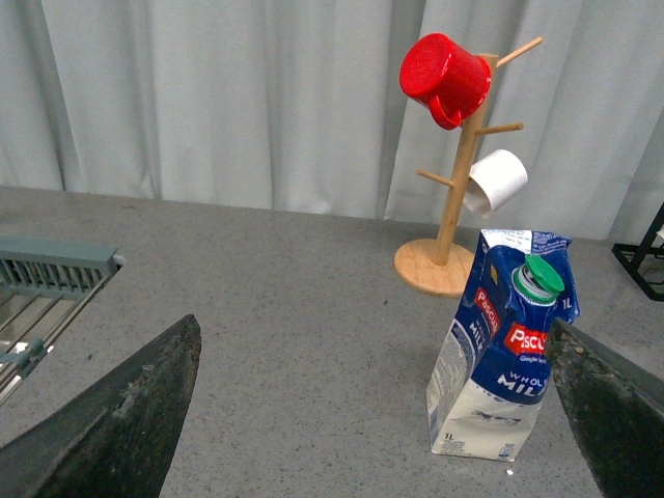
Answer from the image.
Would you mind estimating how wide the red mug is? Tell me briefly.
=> The width of the red mug is 0.07 m.
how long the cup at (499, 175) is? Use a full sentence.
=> The span of the cup at (499, 175) along its longest direction is 0.09 m.
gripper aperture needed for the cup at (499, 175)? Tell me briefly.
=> The cup at (499, 175) is roughly 0.06 m across.
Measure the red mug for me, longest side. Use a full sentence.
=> Measured along its longest side, the red mug is about 0.09 m.
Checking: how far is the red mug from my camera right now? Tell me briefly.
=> The red mug sits 0.40 m from the camera.
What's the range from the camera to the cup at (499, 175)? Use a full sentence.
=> As far as I can tell, the cup at (499, 175) is 0.52 m from the camera.
